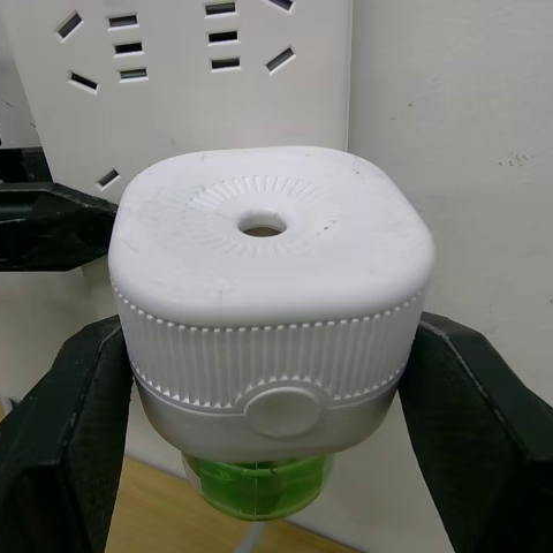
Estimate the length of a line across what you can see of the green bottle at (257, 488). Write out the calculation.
Actual span ≈ 3.0 cm
Edges: (202, 488), (322, 488)
Apparent span = 322 − 202 = 120 px
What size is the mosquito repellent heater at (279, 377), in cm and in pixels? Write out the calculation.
Actual span ≈ 9.1 cm
Edges: (264, 147), (289, 516)
Apparent span = √((289 − 264)² + (516 − 147)²) = 370 px
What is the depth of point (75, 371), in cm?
7.4
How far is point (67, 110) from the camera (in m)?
0.126
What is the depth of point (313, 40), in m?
0.112
